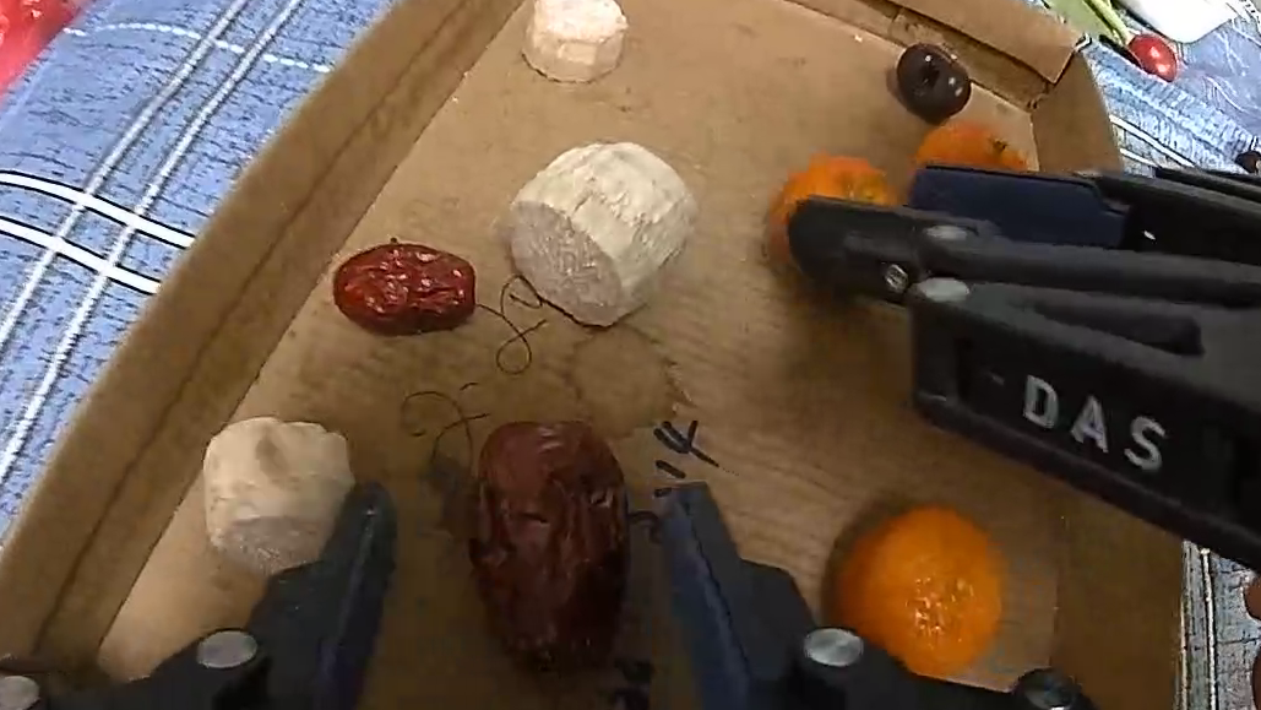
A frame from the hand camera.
**open gripper how much for the large wrinkled red date located at column 401, row 290 in cm?**
1.9 cm

**Which would the camera see as farther away: the large wrinkled red date located at column 401, row 290 or the red plastic bag located at column 6, row 7?
a) the red plastic bag
b) the large wrinkled red date**
a

**Let's figure out how wide the cut white chunk located at column 592, row 234 is.
a) 3.2 cm
b) 13.0 cm
c) 6.4 cm**
a

**how long is the large wrinkled red date located at column 401, row 290 actually, not in the image
a) 3.0 cm
b) 7.7 cm
c) 4.8 cm
d) 12.4 cm**
a

**Can you measure the large wrinkled red date located at column 401, row 290 to the cut white chunk located at column 592, row 234?
a) 7.7 cm
b) 2.1 cm
c) 4.1 cm
d) 14.6 cm**
c

